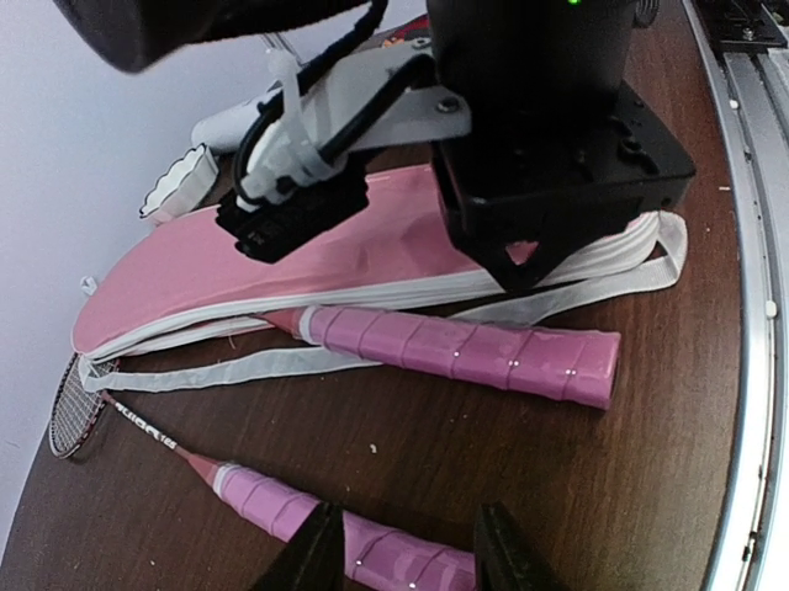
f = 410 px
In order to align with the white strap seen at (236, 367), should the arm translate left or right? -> left
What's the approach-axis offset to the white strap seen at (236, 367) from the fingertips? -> 6.6 inches
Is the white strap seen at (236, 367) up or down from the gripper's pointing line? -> down
